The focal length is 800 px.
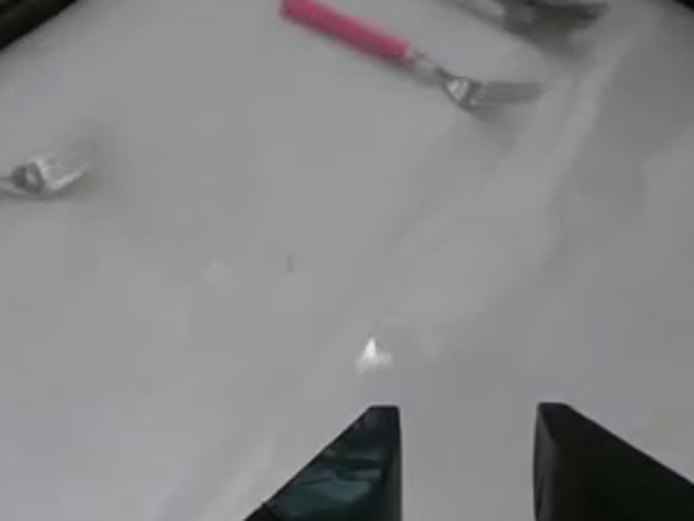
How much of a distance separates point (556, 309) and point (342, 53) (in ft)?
0.772

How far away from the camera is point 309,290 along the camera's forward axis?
17.27 inches

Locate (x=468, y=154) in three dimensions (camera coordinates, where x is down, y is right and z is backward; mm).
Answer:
(-69, 79, -524)

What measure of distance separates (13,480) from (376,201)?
0.250 m

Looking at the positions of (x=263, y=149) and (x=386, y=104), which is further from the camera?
(x=386, y=104)

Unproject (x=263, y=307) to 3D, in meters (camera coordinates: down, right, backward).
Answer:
(0.025, -0.044, -0.426)

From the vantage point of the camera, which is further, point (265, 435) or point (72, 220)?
point (72, 220)

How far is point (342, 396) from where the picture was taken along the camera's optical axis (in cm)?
40.3

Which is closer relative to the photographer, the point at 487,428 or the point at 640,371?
the point at 487,428

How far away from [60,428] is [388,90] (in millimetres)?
308

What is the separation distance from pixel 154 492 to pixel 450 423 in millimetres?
149

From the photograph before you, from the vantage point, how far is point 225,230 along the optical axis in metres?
0.453

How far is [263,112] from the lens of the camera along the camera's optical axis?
513mm

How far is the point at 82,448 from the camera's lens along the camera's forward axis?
0.364 metres

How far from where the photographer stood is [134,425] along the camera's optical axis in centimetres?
37.5

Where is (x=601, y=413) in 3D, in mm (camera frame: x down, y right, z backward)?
(83, 138, -423)

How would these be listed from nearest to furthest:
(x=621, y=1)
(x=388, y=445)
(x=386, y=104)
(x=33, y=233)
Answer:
(x=388, y=445) → (x=33, y=233) → (x=386, y=104) → (x=621, y=1)

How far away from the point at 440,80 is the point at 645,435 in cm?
27.6

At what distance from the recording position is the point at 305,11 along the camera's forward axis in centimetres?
56.7

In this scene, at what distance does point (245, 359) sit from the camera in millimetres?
406

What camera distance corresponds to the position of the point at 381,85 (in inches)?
21.58

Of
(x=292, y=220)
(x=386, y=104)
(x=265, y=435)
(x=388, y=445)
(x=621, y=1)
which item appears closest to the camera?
(x=388, y=445)

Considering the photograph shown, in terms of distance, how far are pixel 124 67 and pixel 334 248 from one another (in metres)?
0.183
